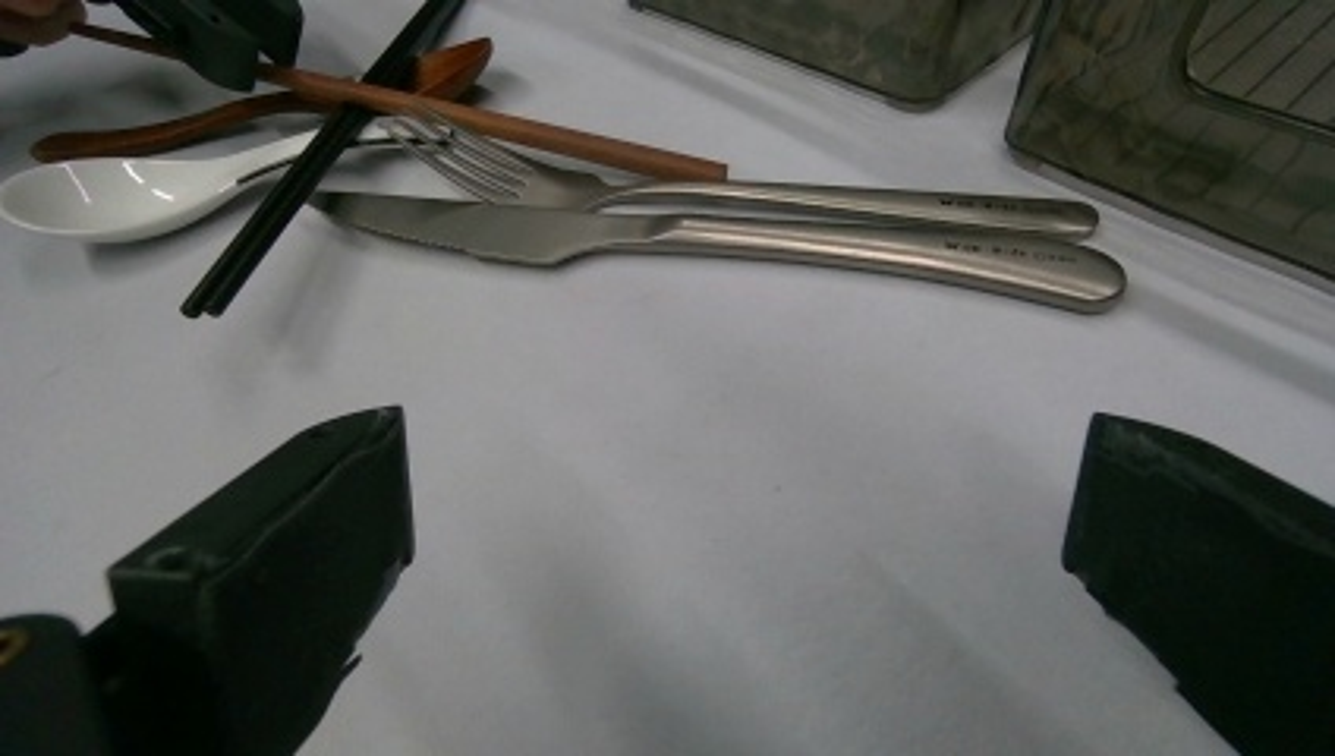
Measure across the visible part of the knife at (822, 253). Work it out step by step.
Real span: about 21.8 cm
Edge pixels: (318, 209), (1124, 280)
Span in pixels = sqrt((1124 - 318)^2 + (280 - 209)^2) = 809 px
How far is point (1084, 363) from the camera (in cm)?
14.3
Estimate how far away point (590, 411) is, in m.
0.154
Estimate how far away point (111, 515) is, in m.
0.154
